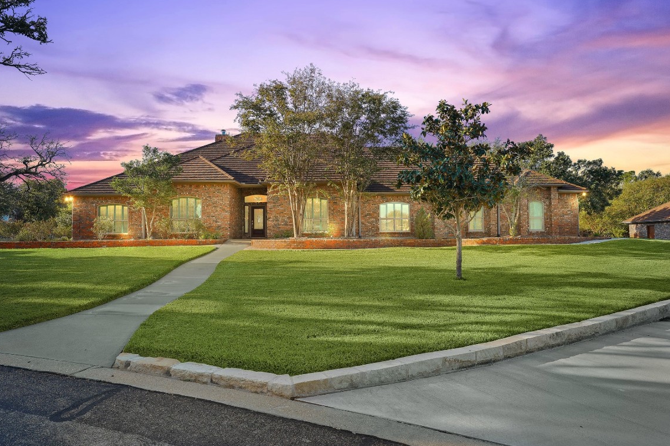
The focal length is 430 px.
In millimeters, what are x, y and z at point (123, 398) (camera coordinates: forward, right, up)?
(4070, -2022, -1681)

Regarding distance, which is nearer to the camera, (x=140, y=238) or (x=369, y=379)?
(x=369, y=379)

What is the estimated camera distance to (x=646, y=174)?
72.3 m

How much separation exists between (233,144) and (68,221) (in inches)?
623

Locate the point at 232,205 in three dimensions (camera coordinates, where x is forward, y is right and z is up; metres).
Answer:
(25.44, -6.15, 1.06)

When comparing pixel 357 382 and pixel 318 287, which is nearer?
pixel 357 382

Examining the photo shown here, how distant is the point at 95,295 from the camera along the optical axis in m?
8.75

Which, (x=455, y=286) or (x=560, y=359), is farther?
(x=455, y=286)

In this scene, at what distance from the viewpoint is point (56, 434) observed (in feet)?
11.1

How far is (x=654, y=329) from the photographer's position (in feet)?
21.8

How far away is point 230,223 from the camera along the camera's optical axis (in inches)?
989

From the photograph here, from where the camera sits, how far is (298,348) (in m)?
5.04

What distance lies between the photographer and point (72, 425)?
352 cm

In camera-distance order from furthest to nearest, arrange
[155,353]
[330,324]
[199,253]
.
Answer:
[199,253] > [330,324] > [155,353]

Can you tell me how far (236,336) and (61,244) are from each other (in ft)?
69.7

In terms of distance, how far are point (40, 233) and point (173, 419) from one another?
26.2 metres

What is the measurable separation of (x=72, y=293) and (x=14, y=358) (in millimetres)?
4074

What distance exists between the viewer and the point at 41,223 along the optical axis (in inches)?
977

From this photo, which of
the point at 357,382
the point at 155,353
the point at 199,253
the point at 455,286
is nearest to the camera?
the point at 357,382

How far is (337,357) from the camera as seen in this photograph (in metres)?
4.67

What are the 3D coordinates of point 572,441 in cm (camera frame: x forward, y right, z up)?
(324, 180, -166)

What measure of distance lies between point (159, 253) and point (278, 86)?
967 centimetres

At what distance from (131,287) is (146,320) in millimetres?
3444
